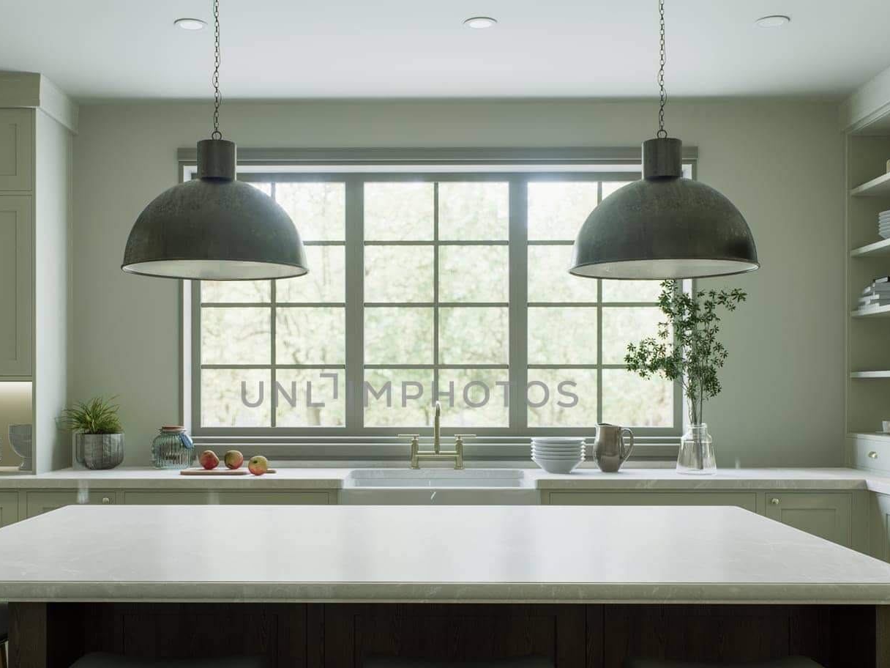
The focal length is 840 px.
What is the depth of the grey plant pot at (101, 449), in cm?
402.3
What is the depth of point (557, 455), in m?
3.965
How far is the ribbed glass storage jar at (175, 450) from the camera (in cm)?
414.8
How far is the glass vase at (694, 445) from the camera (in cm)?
397.7
